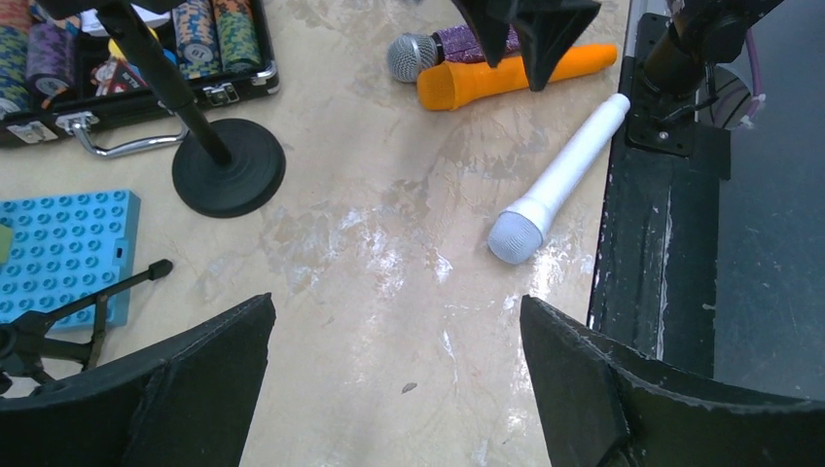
(1) Is the target, the round-base stand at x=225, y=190, left or right of where the fingers are?
Solution: left
(2) What's the left-right separation from the fingertips to the purple microphone at x=419, y=51?
Solution: right 10 mm
(3) Fingertips: closer than 180 mm to the orange microphone at x=453, y=83? (Y/N)
Solution: N
(4) Compute the distance between the fingertips and the white microphone at x=520, y=231.
Solution: 246 mm
(5) Guess how far the round-base stand is from the lens.
Solution: 403 mm
(6) From the tips of the fingers, how far forward along the approach axis is the purple microphone at x=419, y=51?
Solution: 354 mm
